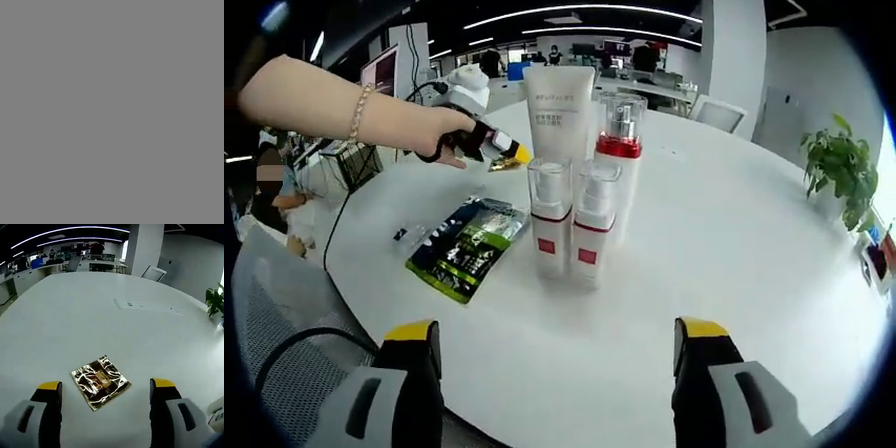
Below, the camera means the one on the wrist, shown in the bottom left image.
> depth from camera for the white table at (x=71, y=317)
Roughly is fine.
~22 cm
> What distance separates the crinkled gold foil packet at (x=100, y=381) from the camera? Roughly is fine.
~13 cm
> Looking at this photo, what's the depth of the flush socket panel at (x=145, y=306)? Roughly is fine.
~31 cm
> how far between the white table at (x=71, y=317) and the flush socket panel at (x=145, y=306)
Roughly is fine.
~24 cm
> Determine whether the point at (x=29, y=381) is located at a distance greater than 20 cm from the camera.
no
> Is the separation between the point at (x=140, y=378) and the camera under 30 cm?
yes
